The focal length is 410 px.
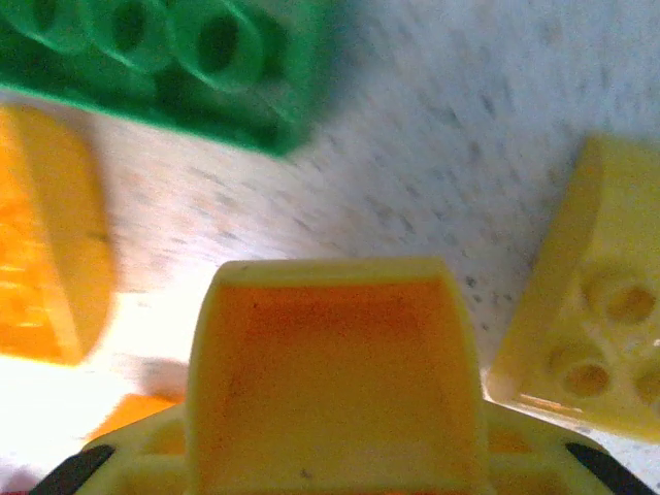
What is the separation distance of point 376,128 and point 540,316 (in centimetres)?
5.0

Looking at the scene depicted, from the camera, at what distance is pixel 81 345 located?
0.102m

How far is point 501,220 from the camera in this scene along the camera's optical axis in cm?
8.6

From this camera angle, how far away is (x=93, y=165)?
4.08 inches

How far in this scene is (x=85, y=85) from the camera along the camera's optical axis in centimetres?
7.5

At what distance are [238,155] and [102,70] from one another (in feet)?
0.101

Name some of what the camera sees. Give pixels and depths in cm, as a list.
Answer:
- yellow brick [588, 299]: 7.1 cm
- green brick [165, 62]: 6.9 cm

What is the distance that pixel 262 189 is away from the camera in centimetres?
9.6

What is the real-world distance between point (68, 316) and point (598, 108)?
0.405 feet

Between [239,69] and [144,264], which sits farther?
[144,264]

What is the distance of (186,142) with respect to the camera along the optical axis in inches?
3.76

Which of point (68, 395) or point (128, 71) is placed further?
point (68, 395)

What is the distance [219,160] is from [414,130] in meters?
0.045

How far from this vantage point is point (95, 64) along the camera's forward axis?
0.248ft

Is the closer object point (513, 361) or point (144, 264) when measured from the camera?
point (513, 361)

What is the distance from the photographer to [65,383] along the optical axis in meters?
0.140

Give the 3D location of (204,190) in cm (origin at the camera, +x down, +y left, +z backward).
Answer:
(-1.5, 3.1, -9.9)

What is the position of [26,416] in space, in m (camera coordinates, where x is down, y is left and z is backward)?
(0.063, 0.117, -0.153)
